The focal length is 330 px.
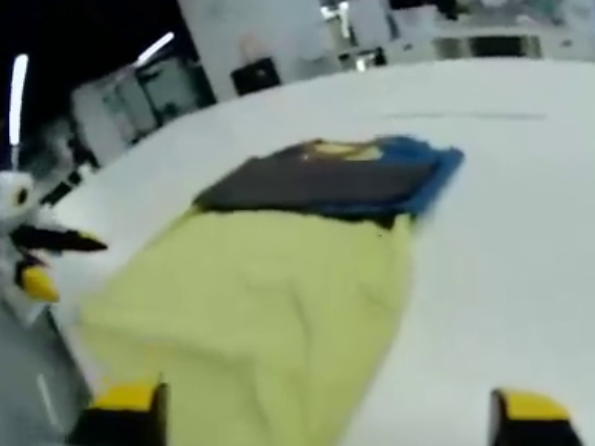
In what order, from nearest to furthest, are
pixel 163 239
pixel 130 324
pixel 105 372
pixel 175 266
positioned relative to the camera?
1. pixel 105 372
2. pixel 130 324
3. pixel 175 266
4. pixel 163 239

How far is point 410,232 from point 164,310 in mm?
238

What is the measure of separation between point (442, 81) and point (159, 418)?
82.3 centimetres

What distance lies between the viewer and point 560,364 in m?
0.123

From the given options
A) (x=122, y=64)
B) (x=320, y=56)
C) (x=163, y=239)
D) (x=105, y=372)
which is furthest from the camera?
(x=122, y=64)

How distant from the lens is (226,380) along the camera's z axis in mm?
196

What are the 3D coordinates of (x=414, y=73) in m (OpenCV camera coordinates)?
(0.336, -0.446, 0.835)

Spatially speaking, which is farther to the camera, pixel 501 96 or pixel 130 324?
pixel 501 96

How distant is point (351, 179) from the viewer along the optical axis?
35.5 cm

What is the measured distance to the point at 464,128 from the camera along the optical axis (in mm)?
411

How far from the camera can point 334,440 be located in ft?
0.469

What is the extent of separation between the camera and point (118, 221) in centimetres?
59.8

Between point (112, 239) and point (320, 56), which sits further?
point (320, 56)

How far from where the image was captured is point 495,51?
2.418 m

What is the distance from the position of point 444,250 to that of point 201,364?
0.669ft

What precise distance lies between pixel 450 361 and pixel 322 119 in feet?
1.921

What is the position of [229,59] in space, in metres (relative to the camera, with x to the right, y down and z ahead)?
(-0.691, -1.620, 2.871)

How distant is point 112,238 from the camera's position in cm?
53.1

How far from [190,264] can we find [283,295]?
0.139 metres

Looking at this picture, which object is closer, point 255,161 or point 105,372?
point 105,372

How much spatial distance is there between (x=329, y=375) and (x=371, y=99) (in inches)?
25.84

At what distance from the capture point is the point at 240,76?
8.844 feet

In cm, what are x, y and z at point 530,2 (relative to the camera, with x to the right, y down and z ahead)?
(366.3, -370.6, 330.5)
